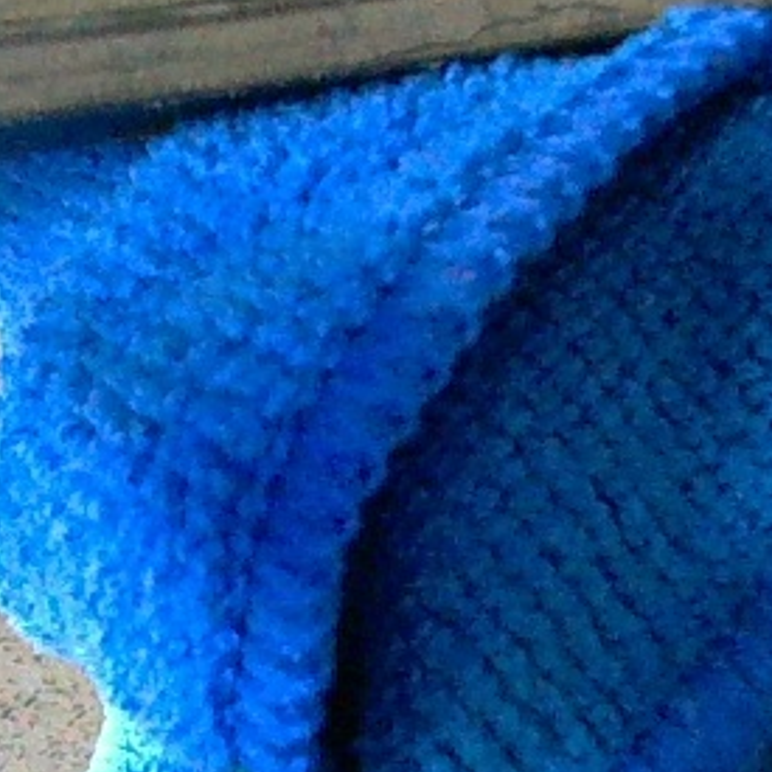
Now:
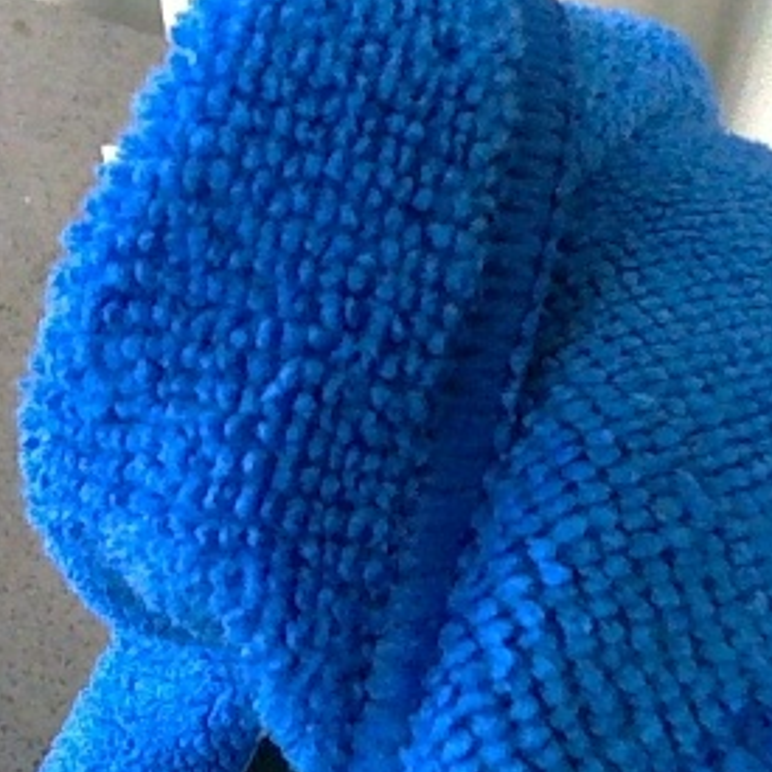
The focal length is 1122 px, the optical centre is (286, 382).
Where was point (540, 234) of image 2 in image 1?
moved
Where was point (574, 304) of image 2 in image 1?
moved
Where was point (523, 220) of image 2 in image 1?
moved
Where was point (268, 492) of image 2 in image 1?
moved
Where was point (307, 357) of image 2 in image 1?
moved
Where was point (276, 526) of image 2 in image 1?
moved
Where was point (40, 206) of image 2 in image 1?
hidden
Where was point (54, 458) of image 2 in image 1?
moved
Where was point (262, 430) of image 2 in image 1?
moved
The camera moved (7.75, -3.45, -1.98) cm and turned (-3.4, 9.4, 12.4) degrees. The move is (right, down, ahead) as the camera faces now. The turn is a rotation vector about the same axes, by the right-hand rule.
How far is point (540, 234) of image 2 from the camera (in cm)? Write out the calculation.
Same point in image 1: it moved, so can't triangulate
Depth ≈ 6.6 cm
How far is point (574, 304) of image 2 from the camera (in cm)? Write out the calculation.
Same point in image 1: it moved, so can't triangulate
Depth ≈ 6.7 cm
